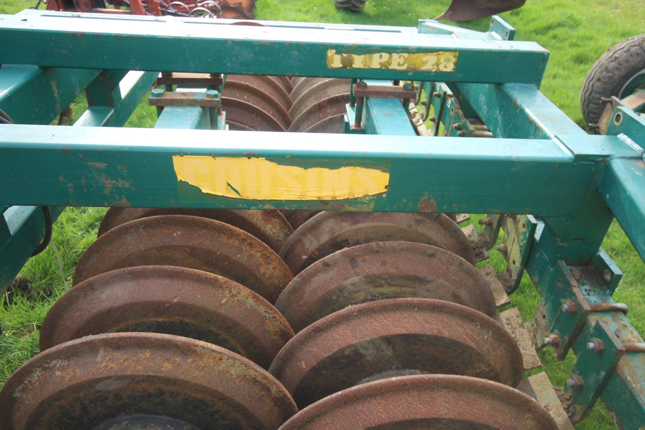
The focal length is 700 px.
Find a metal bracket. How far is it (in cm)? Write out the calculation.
Position in the image: (600, 367)
Edge pixels: (572, 421), (608, 327)
Size in pixels = √((608 − 572)² + (421 − 327)²) = 101 px
Actual size ≈ 22.0 cm
Distance from the camera = focal length × actual size ÷ size in pixels = 700 × 22.0 ÷ 101 = 152.5 cm
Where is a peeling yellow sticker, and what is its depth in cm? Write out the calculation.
Position in the image: (276, 178)
Edge pixels: (176, 171), (387, 184)
Size in pixels = √((387 − 176)² + (184 − 171)²) = 211 px
Actual size ≈ 43.8 cm
Distance from the camera = focal length × actual size ÷ size in pixels = 700 × 43.8 ÷ 211 = 145.3 cm
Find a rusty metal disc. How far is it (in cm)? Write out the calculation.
Position in the image: (395, 348)
Edge pixels: (274, 359), (511, 338)
Size in pixels = √((511 − 274)² + (359 − 338)²) = 238 px
Actual size ≈ 50.4 cm
Distance from the camera = focal length × actual size ÷ size in pixels = 700 × 50.4 ÷ 238 = 148.2 cm
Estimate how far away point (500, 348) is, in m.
1.517
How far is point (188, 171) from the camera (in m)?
1.428
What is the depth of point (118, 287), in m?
1.513
